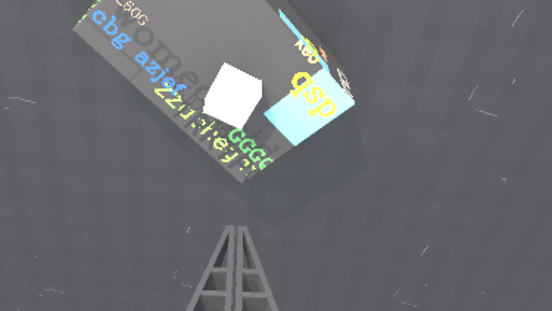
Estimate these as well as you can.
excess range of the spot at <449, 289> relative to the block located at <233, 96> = 17.0 centimeters.
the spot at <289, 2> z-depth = 28.1 centimeters.
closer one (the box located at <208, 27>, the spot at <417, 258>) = The box located at <208, 27>.
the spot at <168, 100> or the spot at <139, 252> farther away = The spot at <139, 252>.
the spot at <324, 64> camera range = 26.1 centimeters.
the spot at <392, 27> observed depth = 29.2 centimeters.
